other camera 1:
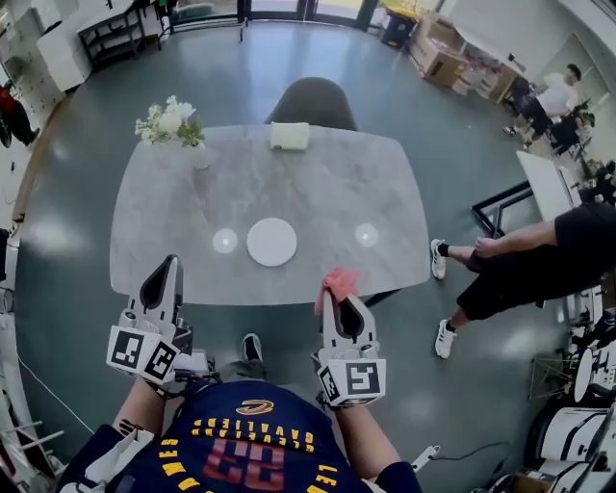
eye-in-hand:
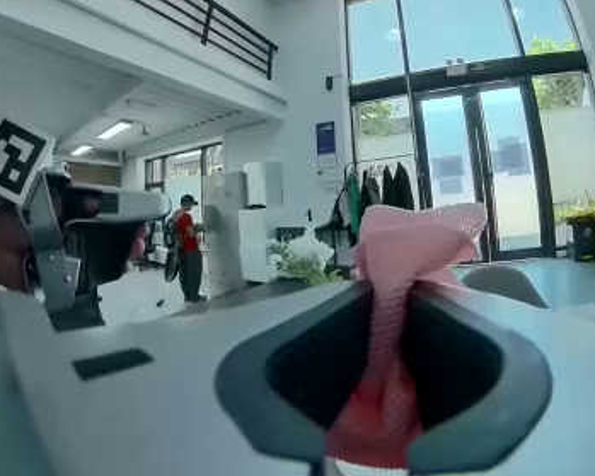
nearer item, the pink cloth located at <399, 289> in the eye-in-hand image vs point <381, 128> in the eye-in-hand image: the pink cloth located at <399, 289> in the eye-in-hand image
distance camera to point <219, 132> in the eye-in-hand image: 4.5 m
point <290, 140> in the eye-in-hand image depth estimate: 3.7 m
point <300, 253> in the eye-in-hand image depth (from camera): 0.7 m
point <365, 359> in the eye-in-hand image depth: 0.1 m
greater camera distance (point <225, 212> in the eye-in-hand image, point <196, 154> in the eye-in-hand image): point <196, 154> in the eye-in-hand image
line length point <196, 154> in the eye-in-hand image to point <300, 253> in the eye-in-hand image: 5.0 m
